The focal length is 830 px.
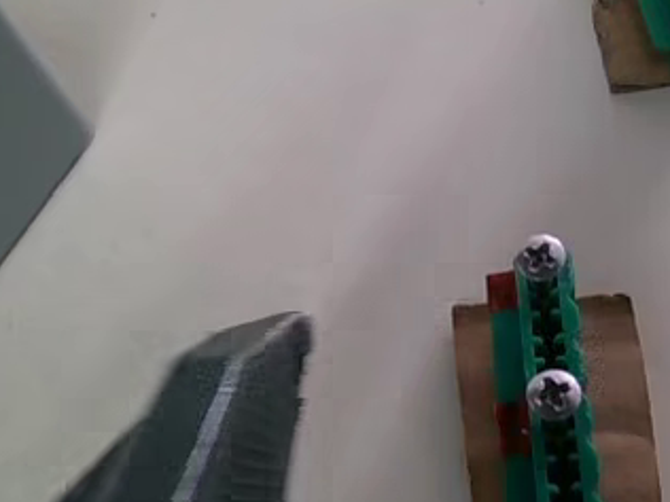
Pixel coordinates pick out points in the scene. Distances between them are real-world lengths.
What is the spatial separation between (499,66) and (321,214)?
42 mm

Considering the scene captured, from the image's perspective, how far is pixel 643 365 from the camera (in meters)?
0.110

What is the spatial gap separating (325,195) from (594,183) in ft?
0.150

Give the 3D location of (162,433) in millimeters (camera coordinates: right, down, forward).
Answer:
(-15, 16, 74)

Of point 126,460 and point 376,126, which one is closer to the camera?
point 126,460

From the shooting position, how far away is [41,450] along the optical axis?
13.8cm

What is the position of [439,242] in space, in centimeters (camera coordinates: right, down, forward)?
(1.7, -0.1, 13.6)

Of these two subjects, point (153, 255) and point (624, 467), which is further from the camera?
point (153, 255)

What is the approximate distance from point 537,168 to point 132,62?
0.276ft

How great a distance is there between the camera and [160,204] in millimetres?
155

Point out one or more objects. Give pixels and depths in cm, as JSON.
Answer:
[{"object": "green screw holder", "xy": [550, 435], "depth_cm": 10.2}]

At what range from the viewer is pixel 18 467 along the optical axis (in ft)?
0.453

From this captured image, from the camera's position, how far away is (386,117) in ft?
0.492

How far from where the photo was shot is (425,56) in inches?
6.07

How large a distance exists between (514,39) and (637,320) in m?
0.059

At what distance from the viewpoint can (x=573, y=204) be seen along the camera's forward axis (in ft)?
0.434

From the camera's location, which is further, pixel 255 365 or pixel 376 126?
pixel 376 126

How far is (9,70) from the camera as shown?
14.7 cm
